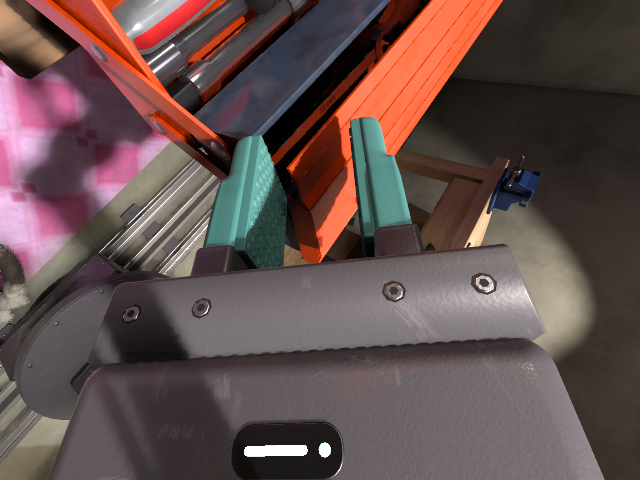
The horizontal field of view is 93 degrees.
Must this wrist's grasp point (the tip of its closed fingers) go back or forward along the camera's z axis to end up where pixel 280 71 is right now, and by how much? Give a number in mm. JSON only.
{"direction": "forward", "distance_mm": 19}

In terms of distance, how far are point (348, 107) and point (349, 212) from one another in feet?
0.219

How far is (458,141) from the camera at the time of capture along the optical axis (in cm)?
222.2

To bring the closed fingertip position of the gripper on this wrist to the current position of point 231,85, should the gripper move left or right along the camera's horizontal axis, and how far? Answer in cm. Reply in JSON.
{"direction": "left", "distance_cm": 4.2}

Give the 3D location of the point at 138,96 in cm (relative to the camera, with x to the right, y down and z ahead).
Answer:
(-9.0, -7.1, 15.0)

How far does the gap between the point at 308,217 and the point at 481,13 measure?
0.231m

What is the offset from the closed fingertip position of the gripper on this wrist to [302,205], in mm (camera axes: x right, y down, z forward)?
(-5, 16, 9)

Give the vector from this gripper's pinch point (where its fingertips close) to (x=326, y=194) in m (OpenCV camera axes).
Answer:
(0.005, 0.011, 0.013)

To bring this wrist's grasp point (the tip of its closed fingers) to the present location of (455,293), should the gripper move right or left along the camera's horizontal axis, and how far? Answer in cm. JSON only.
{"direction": "right", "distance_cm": 3.0}

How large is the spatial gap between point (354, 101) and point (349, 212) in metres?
0.067

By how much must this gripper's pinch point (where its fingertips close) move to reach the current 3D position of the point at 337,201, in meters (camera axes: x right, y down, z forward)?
(0.012, 0.012, 0.030)

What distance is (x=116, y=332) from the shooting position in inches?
2.73

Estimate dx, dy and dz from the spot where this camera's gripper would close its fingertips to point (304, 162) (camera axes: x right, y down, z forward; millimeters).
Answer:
(-4, 1, -8)

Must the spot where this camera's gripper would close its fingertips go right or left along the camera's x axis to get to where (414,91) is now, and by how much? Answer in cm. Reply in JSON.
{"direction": "right", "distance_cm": 5.9}

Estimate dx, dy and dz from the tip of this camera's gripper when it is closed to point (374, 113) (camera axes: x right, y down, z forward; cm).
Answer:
(3.0, -3.2, 2.5)

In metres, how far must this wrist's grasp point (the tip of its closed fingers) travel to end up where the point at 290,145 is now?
0.075

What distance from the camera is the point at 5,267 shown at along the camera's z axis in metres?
0.739

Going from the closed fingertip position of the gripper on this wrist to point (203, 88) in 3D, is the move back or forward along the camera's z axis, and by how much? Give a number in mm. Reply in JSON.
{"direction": "forward", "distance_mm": 40}

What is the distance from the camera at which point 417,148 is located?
2.291 metres

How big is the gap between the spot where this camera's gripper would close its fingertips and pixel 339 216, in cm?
4.9
